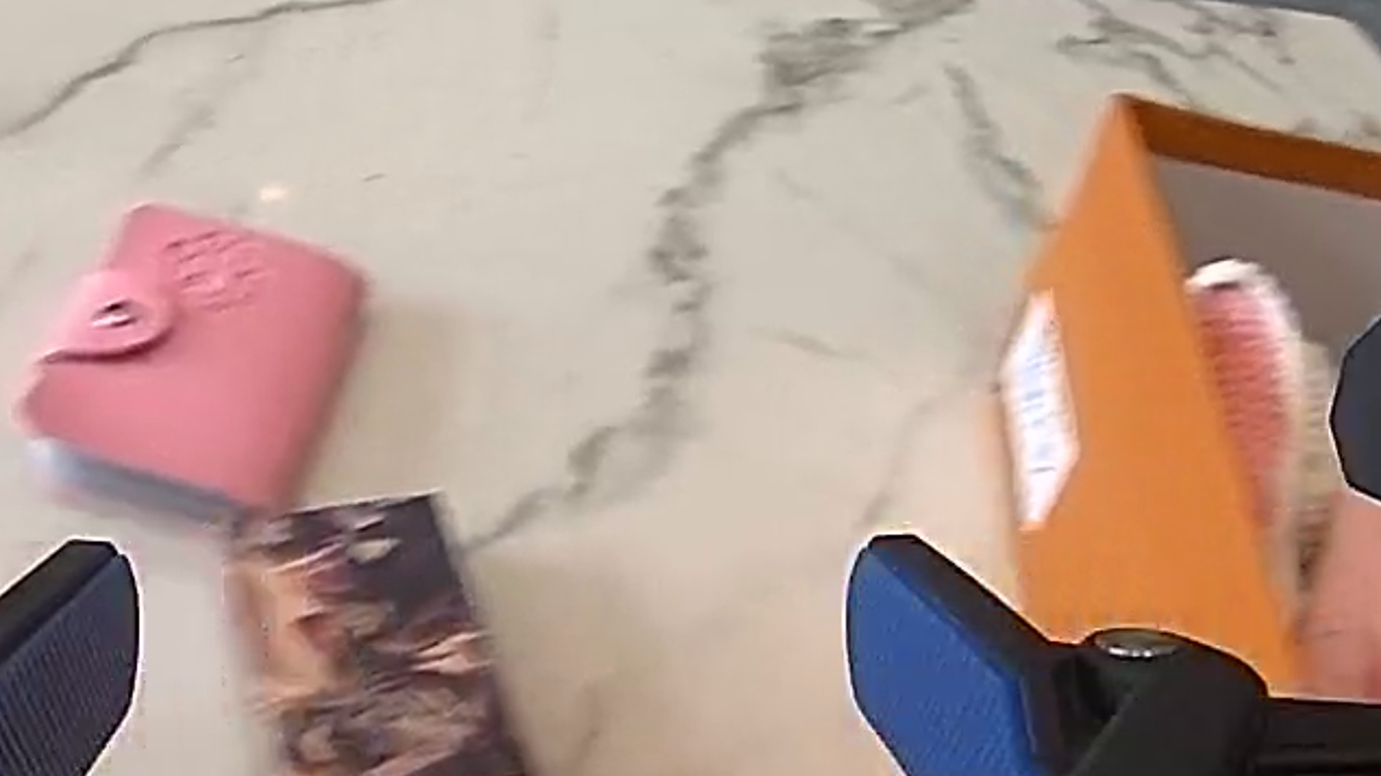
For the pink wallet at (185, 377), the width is 8 cm.
